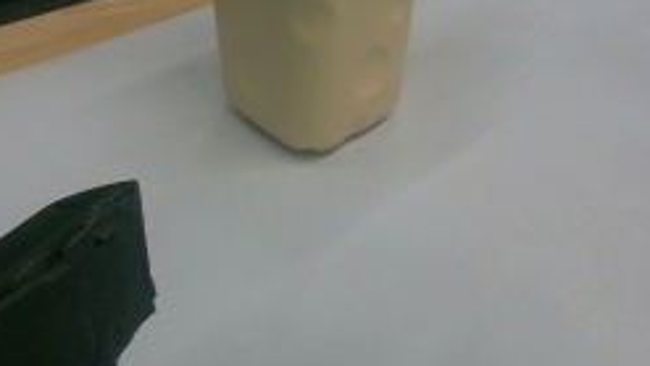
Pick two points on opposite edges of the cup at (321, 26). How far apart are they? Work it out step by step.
Real span: about 9.8 cm
Edge pixels: (216, 17), (407, 34)
Span in the image = sqrt((407 - 216)^2 + (34 - 17)^2) = 192 px
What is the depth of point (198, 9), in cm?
42.3
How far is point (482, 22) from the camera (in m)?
0.452
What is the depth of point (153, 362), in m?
0.223
